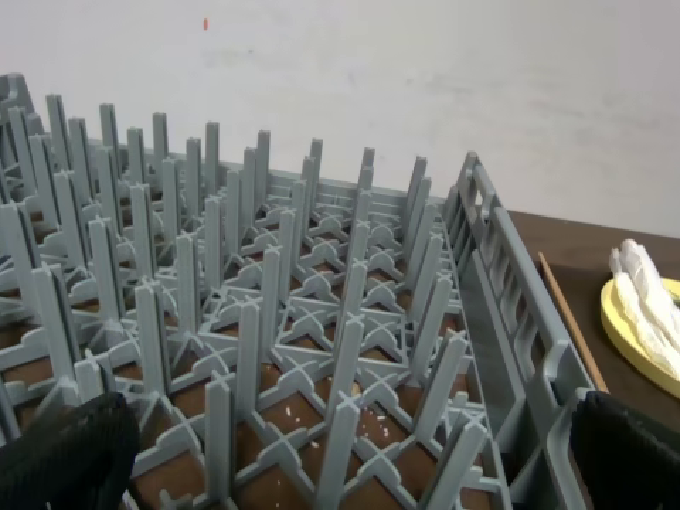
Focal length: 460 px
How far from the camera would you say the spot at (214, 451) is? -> About 20.5cm
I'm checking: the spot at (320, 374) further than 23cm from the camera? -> Yes
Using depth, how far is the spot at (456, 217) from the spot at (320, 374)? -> About 24.4cm
